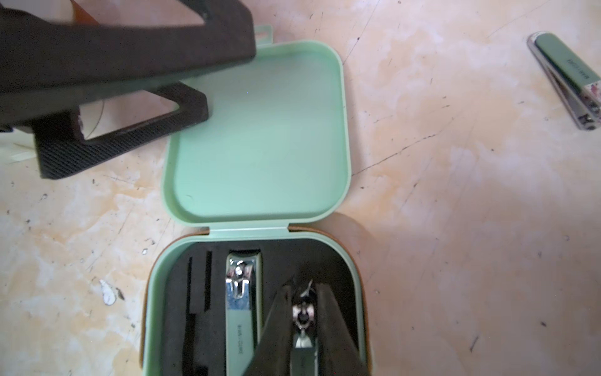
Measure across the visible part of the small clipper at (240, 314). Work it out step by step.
Physical size ~ 1.8 cm
Edges: (226, 314), (261, 314)
Size in pixels = 261 - 226 = 35 px
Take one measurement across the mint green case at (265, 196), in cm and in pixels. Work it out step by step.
Physical size ~ 11.0 cm
Edges: (163, 203), (346, 192)
Size in pixels = sqrt((346 - 163)**2 + (203 - 192)**2) = 183 px
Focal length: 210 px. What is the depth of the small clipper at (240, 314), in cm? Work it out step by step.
Depth = focal length * physical size / size in pixels = 210 * 1.8 / 35 = 10.8 cm
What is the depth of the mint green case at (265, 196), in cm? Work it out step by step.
Depth = focal length * physical size / size in pixels = 210 * 11.0 / 183 = 12.6 cm
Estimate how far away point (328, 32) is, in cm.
14.5
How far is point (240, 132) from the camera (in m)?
0.14
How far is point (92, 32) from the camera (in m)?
0.05
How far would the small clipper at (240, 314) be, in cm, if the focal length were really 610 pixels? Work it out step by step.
Depth = focal length * physical size / size in pixels = 610 * 1.8 / 35 = 31.4 cm
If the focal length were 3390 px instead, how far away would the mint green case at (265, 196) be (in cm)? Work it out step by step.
Depth = focal length * physical size / size in pixels = 3390 * 11.0 / 183 = 203.8 cm
